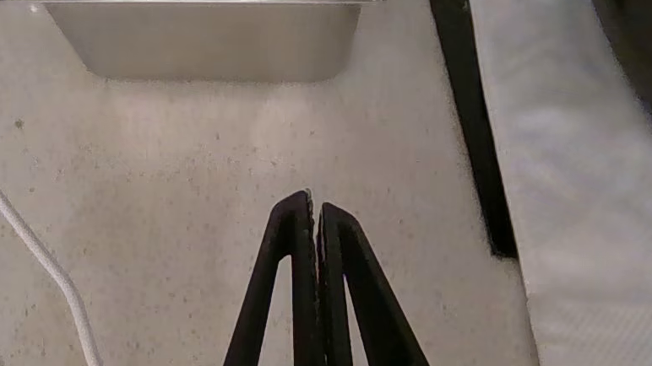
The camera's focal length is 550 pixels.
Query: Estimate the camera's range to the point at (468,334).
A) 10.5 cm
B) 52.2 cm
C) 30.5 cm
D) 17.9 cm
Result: C)
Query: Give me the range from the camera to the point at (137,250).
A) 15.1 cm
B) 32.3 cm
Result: B)
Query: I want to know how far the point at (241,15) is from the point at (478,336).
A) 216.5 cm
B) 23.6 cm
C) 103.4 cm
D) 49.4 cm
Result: B)
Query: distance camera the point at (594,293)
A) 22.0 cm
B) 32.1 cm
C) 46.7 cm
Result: B)
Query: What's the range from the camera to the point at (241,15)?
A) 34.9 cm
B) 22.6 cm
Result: A)
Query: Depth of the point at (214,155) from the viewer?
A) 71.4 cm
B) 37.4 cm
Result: B)
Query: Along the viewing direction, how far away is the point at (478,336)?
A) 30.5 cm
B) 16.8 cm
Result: A)
